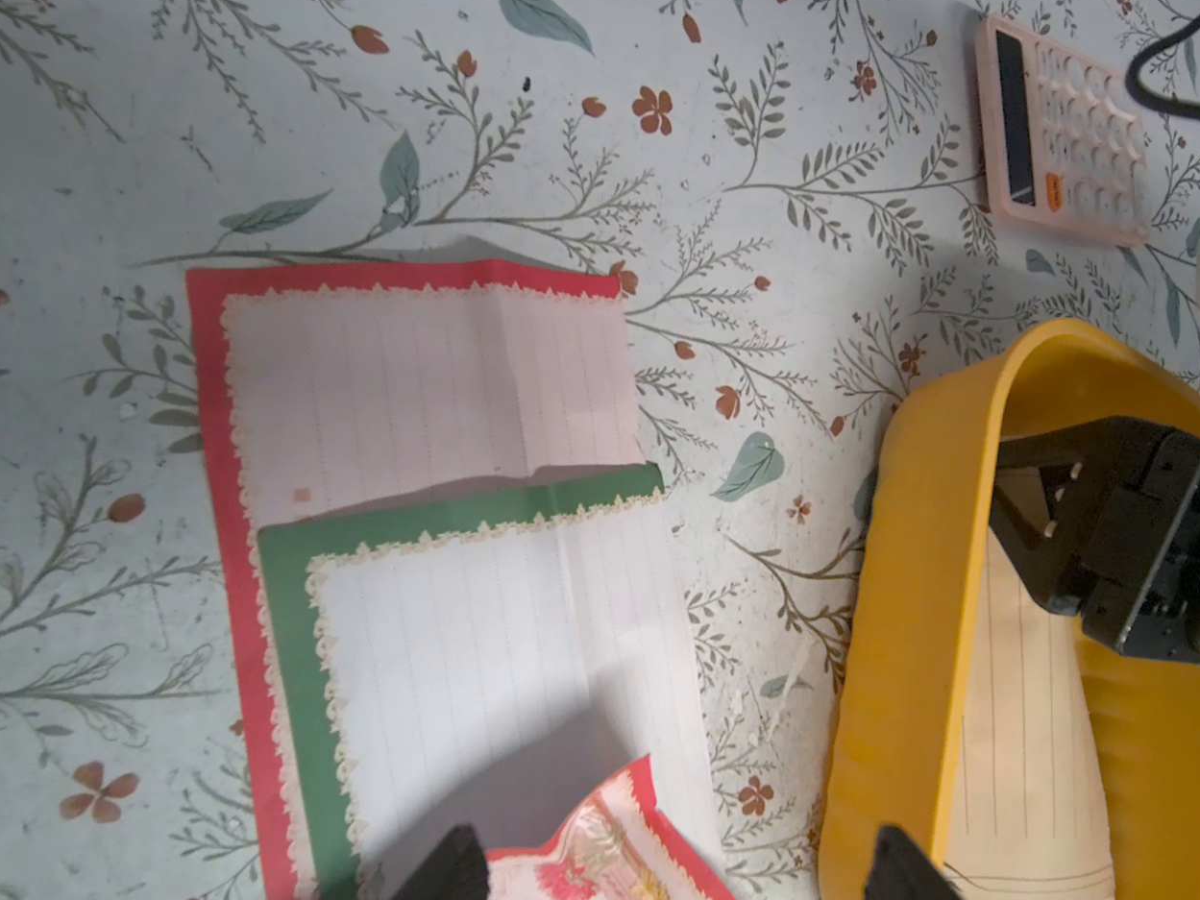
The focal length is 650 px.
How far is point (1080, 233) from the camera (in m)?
0.318
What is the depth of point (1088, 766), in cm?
27.7
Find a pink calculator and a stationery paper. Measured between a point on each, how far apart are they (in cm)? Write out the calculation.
Pink calculator: at (1059, 145), depth: about 30.8 cm
Stationery paper: at (489, 635), depth: about 19.2 cm
Offset across the image: about 30.8 cm
Depth offset = 30.8 - 19.2 = 11.6 cm
Total distance = sqrt(offset across the image^2 + depth offset^2) = sqrt(30.8^2 + 11.6^2) = 32.9 cm
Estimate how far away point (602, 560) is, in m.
0.206
